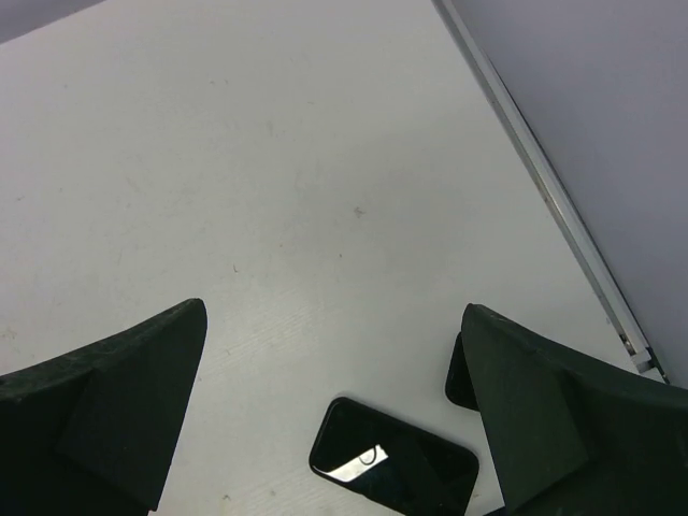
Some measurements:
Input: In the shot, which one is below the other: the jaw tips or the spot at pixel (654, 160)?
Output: the jaw tips
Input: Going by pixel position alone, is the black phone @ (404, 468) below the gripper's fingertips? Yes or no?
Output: yes
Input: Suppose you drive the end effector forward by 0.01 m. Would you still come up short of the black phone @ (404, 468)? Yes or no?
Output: yes
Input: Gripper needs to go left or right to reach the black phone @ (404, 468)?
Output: right
